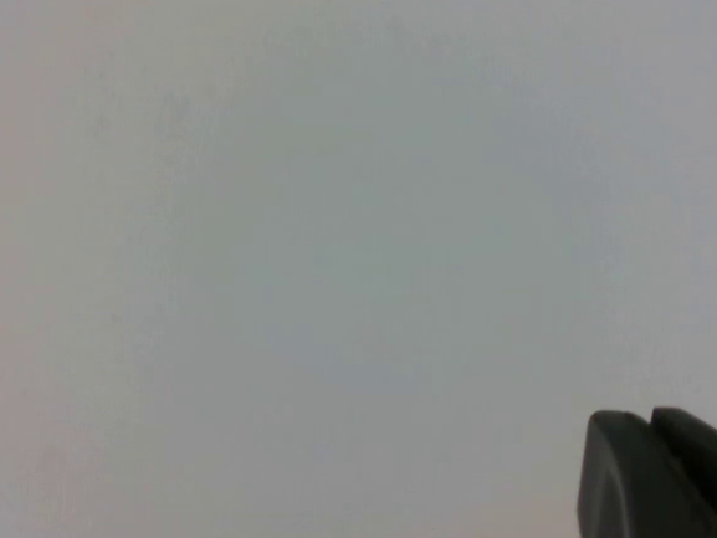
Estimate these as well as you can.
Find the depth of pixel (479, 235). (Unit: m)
About 0.433 m.
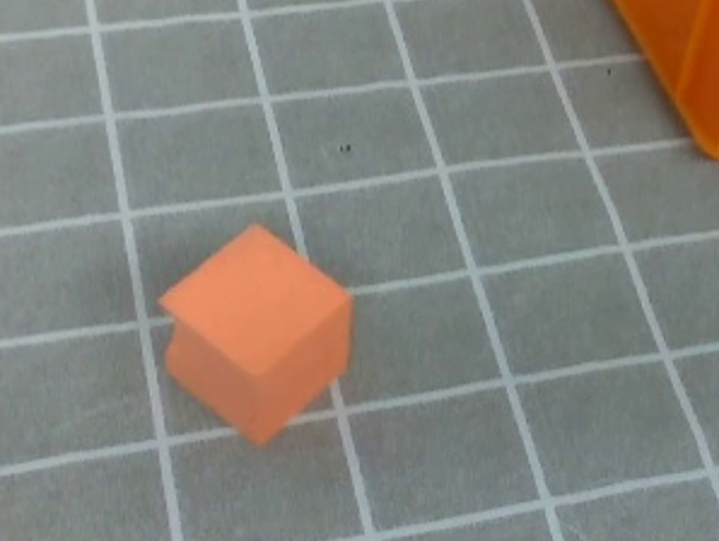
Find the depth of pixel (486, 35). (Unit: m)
About 0.507 m.
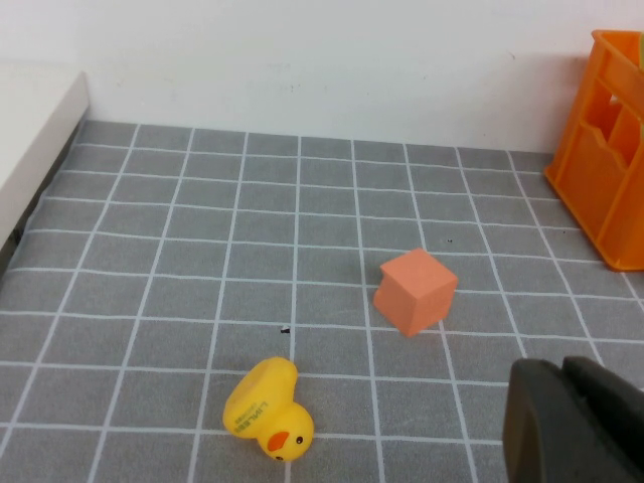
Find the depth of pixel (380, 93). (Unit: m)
About 0.556 m.
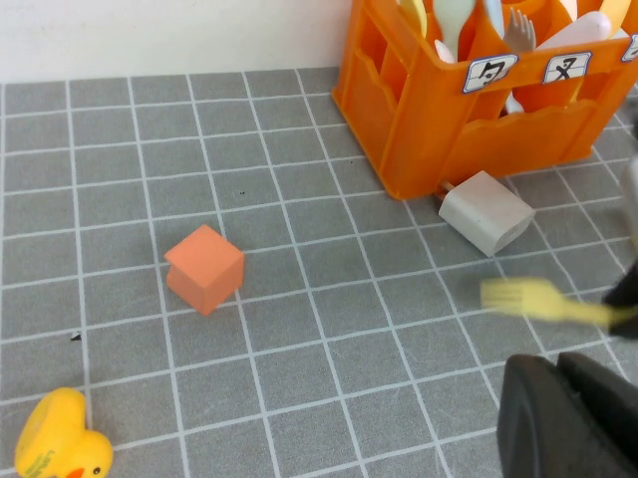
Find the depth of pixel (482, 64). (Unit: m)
About 0.379 m.
